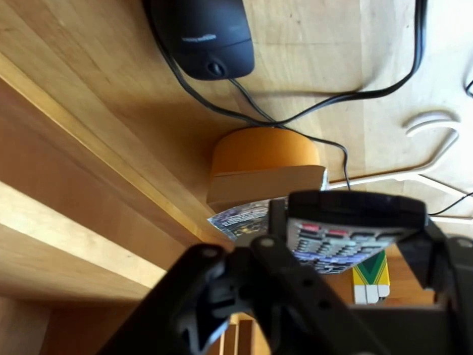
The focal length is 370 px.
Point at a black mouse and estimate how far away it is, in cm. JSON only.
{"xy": [201, 29], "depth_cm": 23.0}
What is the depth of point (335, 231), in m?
0.130
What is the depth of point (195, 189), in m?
0.488
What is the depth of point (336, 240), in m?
0.142
